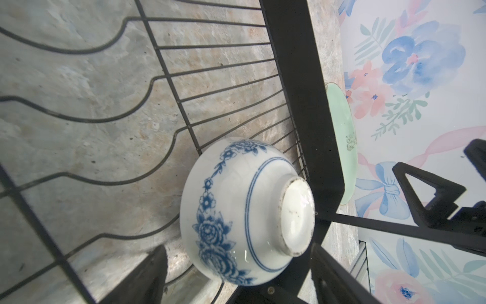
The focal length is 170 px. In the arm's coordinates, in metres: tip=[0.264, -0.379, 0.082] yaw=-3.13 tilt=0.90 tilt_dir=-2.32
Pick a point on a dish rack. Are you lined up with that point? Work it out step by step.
Dish rack: at (302, 78)
Spot straight below the gripper: (236, 253)
Gap right in the picture ~ 0.120 m
Gap up in the picture ~ 0.152 m
Picture right, in the arm's axes = (cos(yaw), sin(yaw)) = (cos(-3.13), sin(-3.13)) = (-1.000, -0.012)
Picture up, in the arm's axes = (-sin(yaw), cos(yaw)) = (0.012, -1.000)
Move = gap right * picture right + gap up * picture up = 0.120 * (-1.000, -0.012) + 0.152 * (0.012, -1.000) = (-0.118, -0.153) m
Goal = tip + move = (0.264, -0.379) + (-0.118, -0.153) = (0.146, -0.532) m
Distance to move = sqrt((-0.118)**2 + (-0.153)**2) = 0.193 m
Lined up (within 0.02 m)? 0.193 >= 0.02, so no
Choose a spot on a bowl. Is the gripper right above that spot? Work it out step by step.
Bowl: at (247, 213)
Spot straight below the gripper: (236, 253)
Gap right in the picture ~ 0.003 m
Gap up in the picture ~ 0.021 m
Picture right, in the arm's axes = (cos(yaw), sin(yaw)) = (cos(-3.13), sin(-3.13)) = (-1.000, -0.012)
Picture up, in the arm's axes = (-sin(yaw), cos(yaw)) = (0.012, -1.000)
Move = gap right * picture right + gap up * picture up = 0.003 * (-1.000, -0.012) + 0.021 * (0.012, -1.000) = (-0.003, -0.021) m
Goal = tip + move = (0.264, -0.379) + (-0.003, -0.021) = (0.261, -0.400) m
Distance to move = sqrt((-0.003)**2 + (-0.021)**2) = 0.021 m
Lined up (within 0.02 m)? 0.021 >= 0.02, so no
